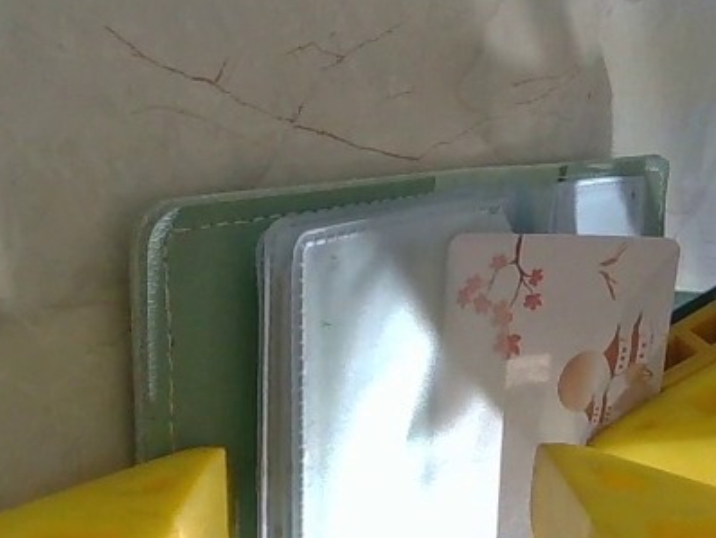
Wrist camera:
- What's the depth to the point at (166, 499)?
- 7.7 centimetres
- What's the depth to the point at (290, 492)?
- 10.1 centimetres
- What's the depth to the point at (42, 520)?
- 7.3 centimetres
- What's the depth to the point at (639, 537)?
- 6.8 centimetres
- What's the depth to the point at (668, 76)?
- 21.4 centimetres
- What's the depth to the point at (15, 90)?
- 7.5 centimetres
